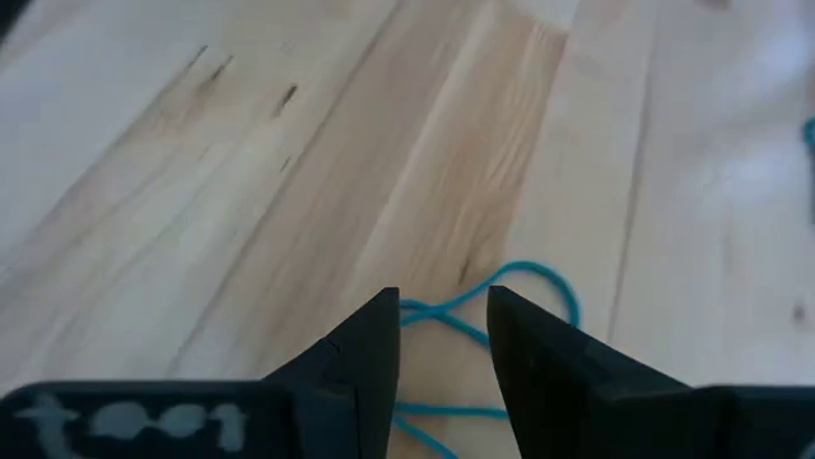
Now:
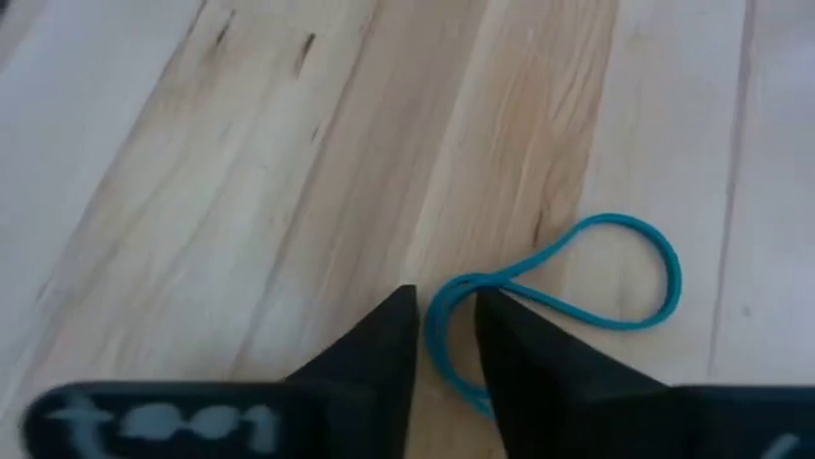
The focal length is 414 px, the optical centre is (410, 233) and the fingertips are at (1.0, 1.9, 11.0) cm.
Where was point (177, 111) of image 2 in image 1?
[163, 131]
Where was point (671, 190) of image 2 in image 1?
[575, 250]
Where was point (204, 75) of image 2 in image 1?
[193, 105]
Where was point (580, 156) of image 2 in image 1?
[506, 215]
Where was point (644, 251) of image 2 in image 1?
[553, 295]
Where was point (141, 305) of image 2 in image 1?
[93, 295]
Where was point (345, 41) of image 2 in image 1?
[321, 96]
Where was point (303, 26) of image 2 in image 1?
[289, 77]
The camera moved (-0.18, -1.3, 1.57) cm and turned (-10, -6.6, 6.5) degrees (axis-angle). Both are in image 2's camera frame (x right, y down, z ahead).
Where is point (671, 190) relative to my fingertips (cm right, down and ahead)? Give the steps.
Match in image 1: (575, 250)
Lens distortion: small
With the camera's turn undone = (575, 250) rotated by (10, 6.6, -6.5) degrees = (632, 153)
Disparity in x = 632 - 671 = -39 px
Pixels from centre = 632 - 410 = 222 px
Depth = (focal length * move right - pixels from centre * move ahead) / disparity = (414 * (-0.18) - 222 * 1.57) / (-39) = (-74.52 - 348.54) / (-39) = -423.06 / (-39) = 10.8 cm
Right of the camera = (x - centre x) * depth / focal length = (671 - 410) * 10.8 / 414 = 6.8 cm
Down from the camera = (y - centre y) * depth / focal length = (190 - 233) * 10.8 / 414 = -1.1 cm
Offset = (right, down, depth) - fingertips = (6.8, -1.1, 10.8) - (1.0, 1.9, 11.0) = (5.8, -3.0, -0.2) cm
Between the fingers? no
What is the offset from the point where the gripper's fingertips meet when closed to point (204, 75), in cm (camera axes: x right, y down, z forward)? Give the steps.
Match in image 1: (193, 105)
Lens distortion: small
With the camera's turn undone = (193, 105) rotated by (10, 6.6, -6.5) degrees = (222, 54)
Disparity in y = 54 - 75 = -21 px
Pixels from centre = 54 - 233 = -179 px
Depth = (focal length * move down - pixels from centre * move ahead) / disparity = (414 * (-1.3) - (-179) * 1.57) / (-21) = (-538.2 - (-281.03)) / (-21) = -257.17 / (-21) = 12.2 cm
Right of the camera = (x - centre x) * depth / focal length = (204 - 410) * 12.2 / 414 = -6.1 cm
Down from the camera = (y - centre y) * depth / focal length = (75 - 233) * 12.2 / 414 = -4.7 cm
Offset = (right, down, depth) - fingertips = (-6.1, -4.7, 12.2) - (1.0, 1.9, 11.0) = (-7.1, -6.6, 1.2) cm
Between the fingers? no
